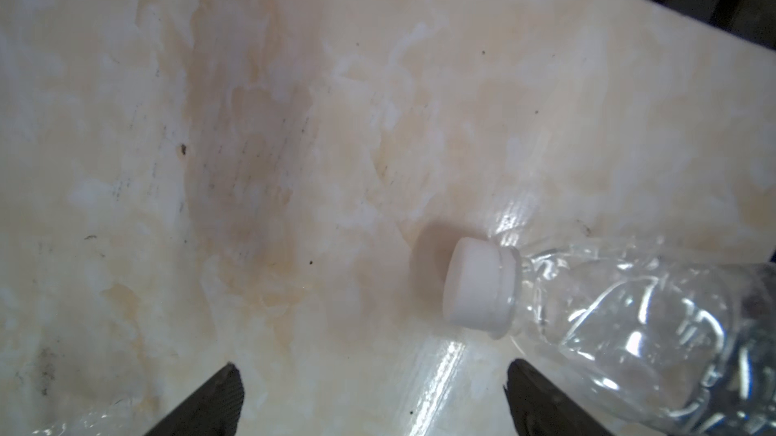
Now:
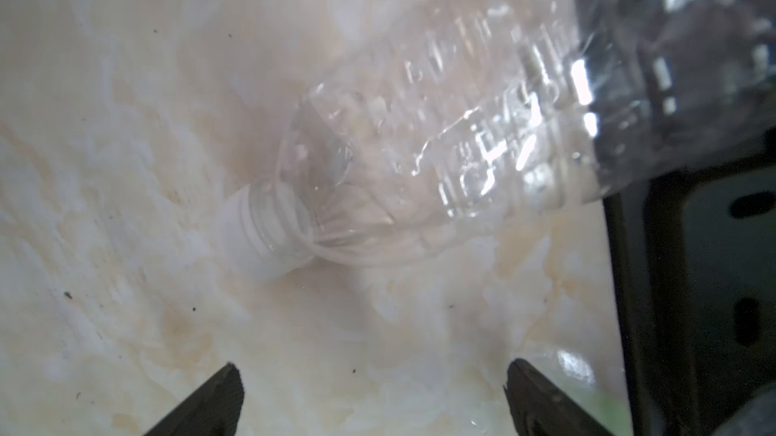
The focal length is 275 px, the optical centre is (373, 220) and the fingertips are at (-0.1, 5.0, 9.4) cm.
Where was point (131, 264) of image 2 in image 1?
[284, 181]
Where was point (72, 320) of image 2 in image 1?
[161, 171]
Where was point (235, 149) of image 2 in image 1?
[464, 181]
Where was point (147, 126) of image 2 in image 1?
[409, 102]
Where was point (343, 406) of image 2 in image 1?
[373, 432]
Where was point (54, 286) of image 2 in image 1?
[175, 129]
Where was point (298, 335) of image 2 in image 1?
[387, 353]
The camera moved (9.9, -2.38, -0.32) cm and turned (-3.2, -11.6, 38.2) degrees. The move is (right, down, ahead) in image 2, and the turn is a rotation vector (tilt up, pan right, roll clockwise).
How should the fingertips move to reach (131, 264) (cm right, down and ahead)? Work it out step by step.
Match in image 1: (284, 181)
Lens distortion: small
With the camera's turn undone = (284, 181) rotated by (3.2, 11.6, -38.2) degrees = (329, 212)
Disparity in x = 329 - 131 = 198 px
Pixels from centre = 329 - 373 = -44 px
Depth = (focal length × move right - pixels from centre × move ahead) / disparity = (275 × 9.9 - (-44) × (-0.32)) / 198 = (2722.5 - 14.08) / 198 = 2708.42 / 198 = 13.7 cm
Right of the camera = (x - centre x) × depth / focal length = (131 - 373) × 13.7 / 275 = -12.1 cm
Down from the camera = (y - centre y) × depth / focal length = (264 - 220) × 13.7 / 275 = 2.2 cm
Offset = (right, down, depth) - fingertips = (-12.1, 2.2, 13.7) - (-0.1, 5.0, 9.4) = (-12.0, -2.8, 4.3) cm
Would closing now pinch that exact spot? no
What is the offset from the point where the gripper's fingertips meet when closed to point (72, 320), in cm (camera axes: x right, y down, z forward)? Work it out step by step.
Match in image 1: (161, 171)
Lens distortion: small
With the camera's turn undone = (161, 171) rotated by (3.2, 11.6, -38.2) degrees = (244, 271)
Disparity in x = 244 - 72 = 172 px
Pixels from centre = 244 - 373 = -129 px
Depth = (focal length × move right - pixels from centre × move ahead) / disparity = (275 × 9.9 - (-129) × (-0.32)) / 172 = (2722.5 - 41.28) / 172 = 2681.22 / 172 = 15.6 cm
Right of the camera ≈ -17.1 cm
Down from the camera ≈ 5.4 cm
Offset = (right, down, depth) - fingertips = (-17.1, 5.4, 15.6) - (-0.1, 5.0, 9.4) = (-17.0, 0.4, 6.2) cm
Would closing now pinch that exact spot? no
